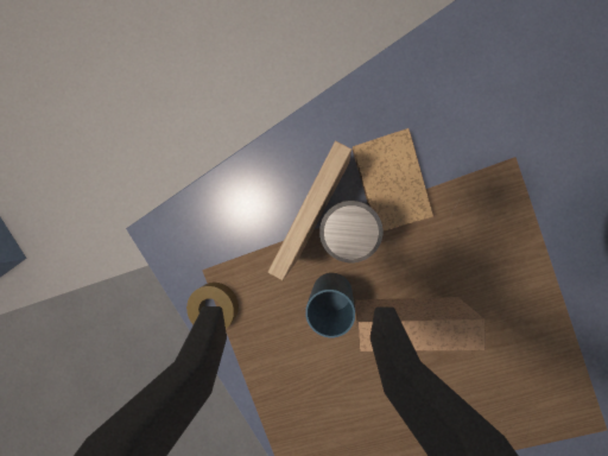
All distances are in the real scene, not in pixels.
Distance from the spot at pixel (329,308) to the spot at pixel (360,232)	0.174 metres
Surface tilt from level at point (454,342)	0 degrees
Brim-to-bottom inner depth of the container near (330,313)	0.070 metres
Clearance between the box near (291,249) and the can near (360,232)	0.007 metres
